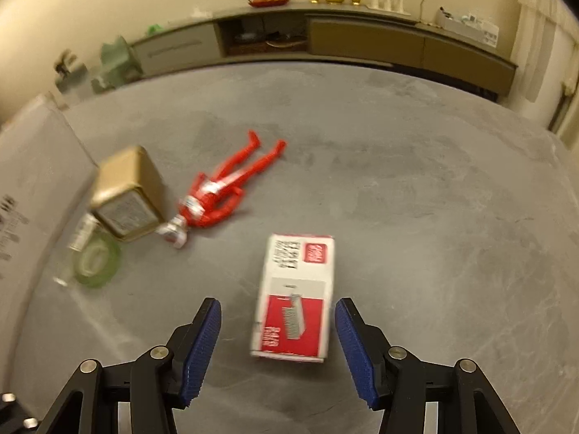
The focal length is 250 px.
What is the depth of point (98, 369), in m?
0.061
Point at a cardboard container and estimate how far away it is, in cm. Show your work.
Location: (293, 316)
Edges: (260, 294), (331, 300)
Size in the image = √((331 - 260)² + (300 - 294)²) = 71 px
Physical size ≈ 3.5 cm
Distance = focal length · physical size / size in the image = 250 · 3.5 / 71 = 12.3 cm
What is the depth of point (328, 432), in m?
0.101
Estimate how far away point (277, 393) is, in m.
0.116
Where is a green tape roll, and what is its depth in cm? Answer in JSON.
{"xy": [97, 263], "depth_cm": 17.2}
